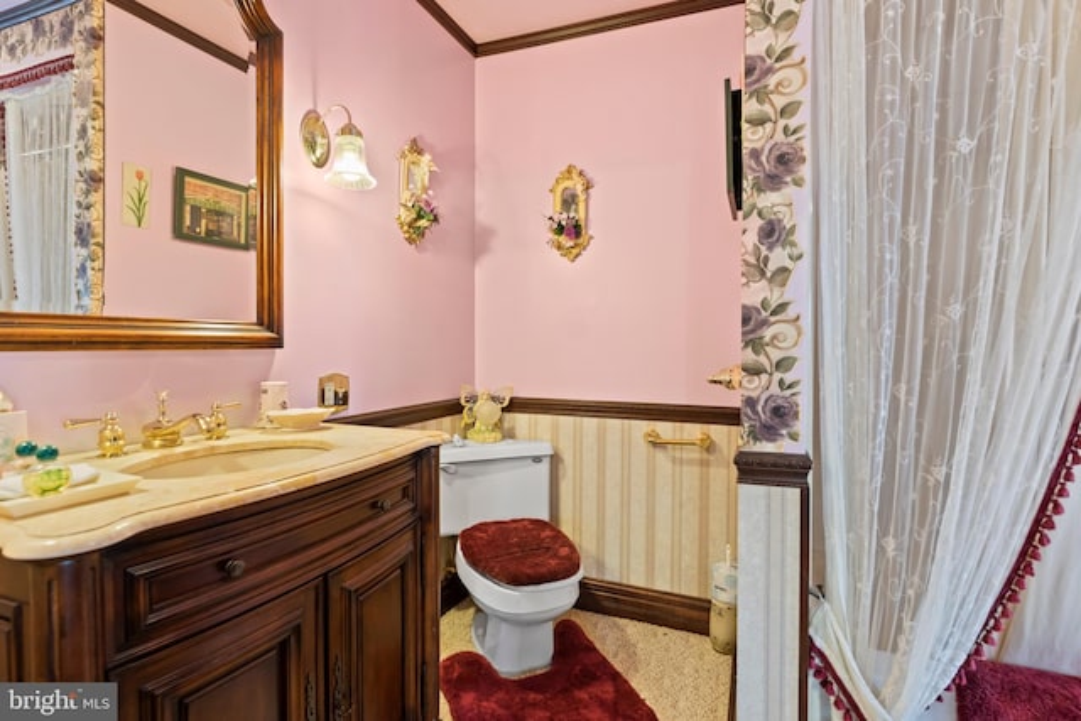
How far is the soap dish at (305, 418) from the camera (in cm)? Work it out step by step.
Edges: (266, 416), (334, 412)
Actual size ~ 19.1 cm
Size in the image = sqrt((334 - 266)**2 + (416 - 412)**2) = 68 px
Focal length ~ 540 px
Depth = focal length * actual size / size in the image = 540 * 19.1 / 68 = 151.7 cm
